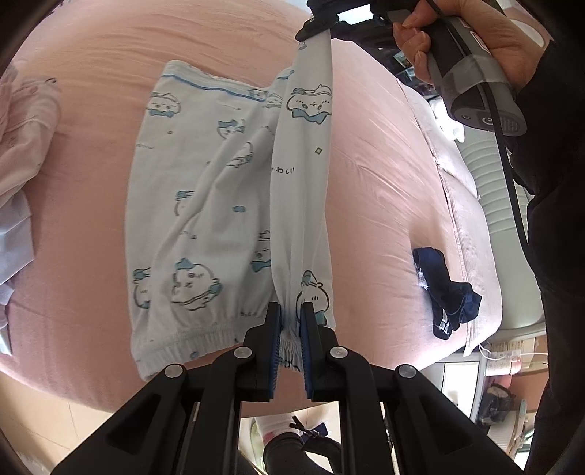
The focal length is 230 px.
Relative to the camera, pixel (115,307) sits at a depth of 6 in.
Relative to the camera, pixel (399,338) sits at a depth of 13 in.
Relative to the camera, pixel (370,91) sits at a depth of 22 in.
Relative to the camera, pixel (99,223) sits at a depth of 6 in.
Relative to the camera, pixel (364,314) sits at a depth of 12 in.
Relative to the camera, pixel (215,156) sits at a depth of 8 in.
